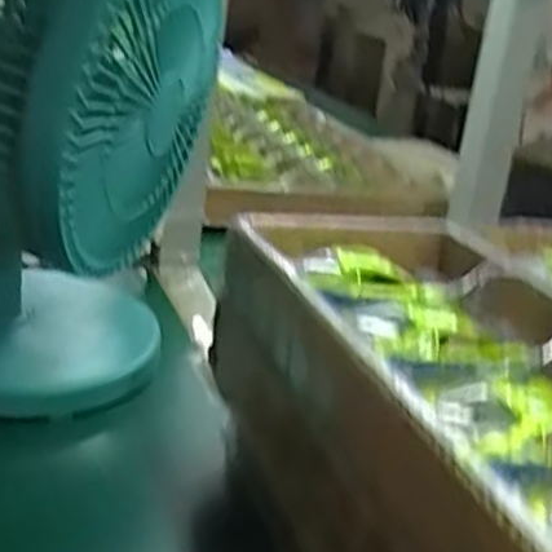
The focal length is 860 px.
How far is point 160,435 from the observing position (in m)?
0.602

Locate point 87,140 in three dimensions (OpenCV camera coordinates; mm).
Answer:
(-103, -74, 464)

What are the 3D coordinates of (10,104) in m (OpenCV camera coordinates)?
(-0.139, -0.090, 0.441)

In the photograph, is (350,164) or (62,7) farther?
(350,164)

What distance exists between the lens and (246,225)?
0.501 meters

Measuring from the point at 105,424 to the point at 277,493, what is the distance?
0.532 feet

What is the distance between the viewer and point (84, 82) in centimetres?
45.3

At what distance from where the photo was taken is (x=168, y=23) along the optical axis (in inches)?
21.05

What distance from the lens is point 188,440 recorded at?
62.0 cm

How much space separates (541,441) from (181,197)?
1.659ft

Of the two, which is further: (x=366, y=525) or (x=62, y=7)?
(x=62, y=7)

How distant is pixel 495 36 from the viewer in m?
0.924

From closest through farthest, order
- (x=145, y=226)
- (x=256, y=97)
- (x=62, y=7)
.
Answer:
(x=62, y=7) → (x=145, y=226) → (x=256, y=97)

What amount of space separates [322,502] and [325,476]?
1.1 centimetres

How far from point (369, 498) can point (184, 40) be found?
337 millimetres

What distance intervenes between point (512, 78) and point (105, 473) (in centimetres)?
62.6

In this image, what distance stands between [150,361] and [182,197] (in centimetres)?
23.5

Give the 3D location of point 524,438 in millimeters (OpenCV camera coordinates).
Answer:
(99, 65, 353)

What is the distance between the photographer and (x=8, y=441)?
0.534 metres

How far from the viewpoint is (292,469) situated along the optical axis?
0.430 meters

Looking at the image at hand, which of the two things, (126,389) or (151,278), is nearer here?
(126,389)

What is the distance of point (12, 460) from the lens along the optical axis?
533 millimetres

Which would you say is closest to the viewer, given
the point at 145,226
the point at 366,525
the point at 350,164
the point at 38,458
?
the point at 366,525
